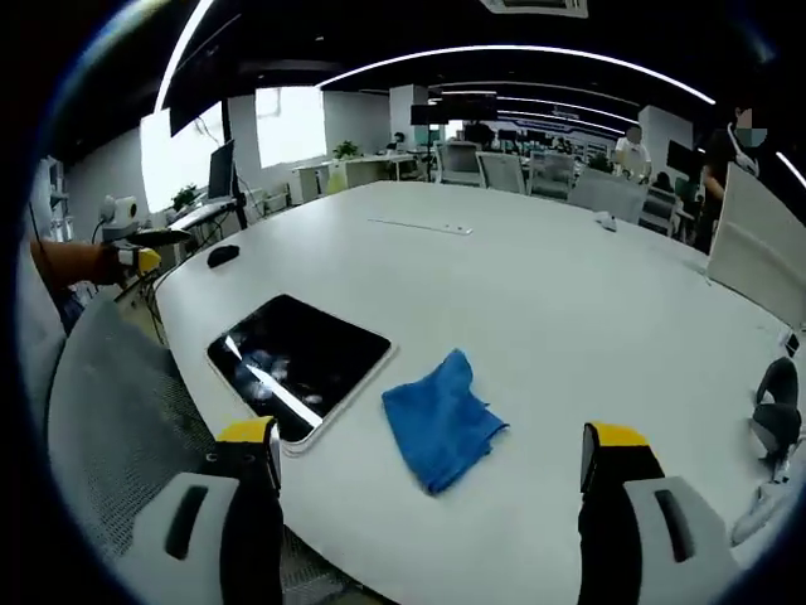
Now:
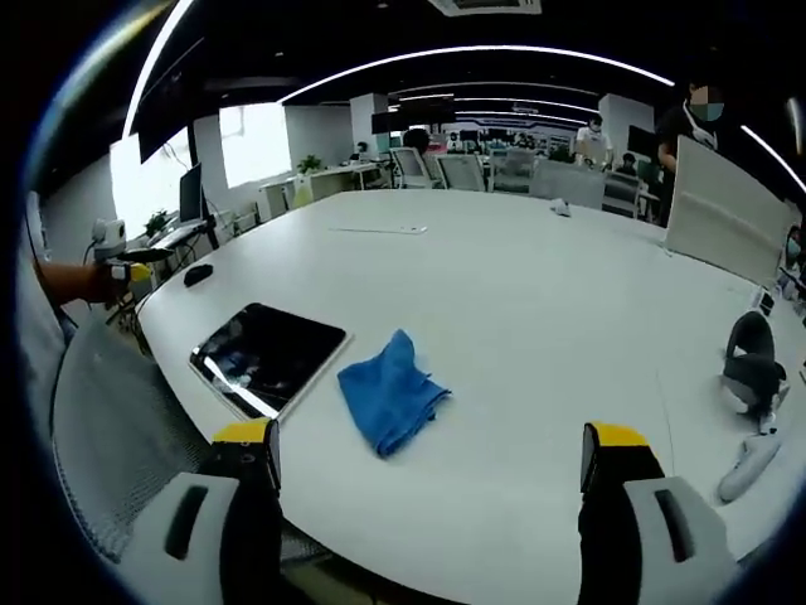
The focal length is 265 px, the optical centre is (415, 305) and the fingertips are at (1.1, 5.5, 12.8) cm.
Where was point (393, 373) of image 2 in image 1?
[450, 403]
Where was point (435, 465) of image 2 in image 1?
[489, 506]
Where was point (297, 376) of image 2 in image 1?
[334, 390]
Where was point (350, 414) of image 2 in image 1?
[396, 442]
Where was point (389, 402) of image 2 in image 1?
[445, 436]
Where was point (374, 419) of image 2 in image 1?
[425, 452]
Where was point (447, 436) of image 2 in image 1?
[503, 474]
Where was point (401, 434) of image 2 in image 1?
[455, 471]
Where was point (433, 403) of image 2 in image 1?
[491, 438]
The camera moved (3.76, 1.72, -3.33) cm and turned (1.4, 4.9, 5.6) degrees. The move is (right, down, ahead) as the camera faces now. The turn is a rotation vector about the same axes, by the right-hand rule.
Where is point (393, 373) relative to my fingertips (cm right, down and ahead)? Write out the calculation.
Match in image 1: (450, 403)
Lens distortion: small
Corrected for the turn = (450, 403) rotated by (-1.4, -4.9, -5.6) degrees = (437, 407)
Disparity in x = 437 - 393 = 44 px
Pixels from centre = 437 - 415 = 22 px
Depth = (focal length * move right - pixels from centre * move ahead) / disparity = (265 * 3.76 - 22 * (-3.33)) / 44 = (996.4 - (-73.26)) / 44 = 1069.66 / 44 = 24.3 cm
Right of the camera: about -2.1 cm
Down from the camera: about 6.4 cm
Offset = (right, down, depth) - fingertips = (-2.1, 6.4, 24.3) - (1.1, 5.5, 12.8) = (-3.2, 0.9, 11.5) cm
Would the fingertips close on that exact spot? no
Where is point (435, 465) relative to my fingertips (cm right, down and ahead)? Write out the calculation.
Match in image 1: (489, 506)
Lens distortion: too large to triangulate
Depth: about 17.7 cm
Right of the camera: about 1.5 cm
Down from the camera: about 12.3 cm
Offset = (right, down, depth) - fingertips = (1.5, 12.3, 17.7) - (1.1, 5.5, 12.8) = (0.4, 6.8, 4.9) cm
Would the fingertips close on that exact spot? no
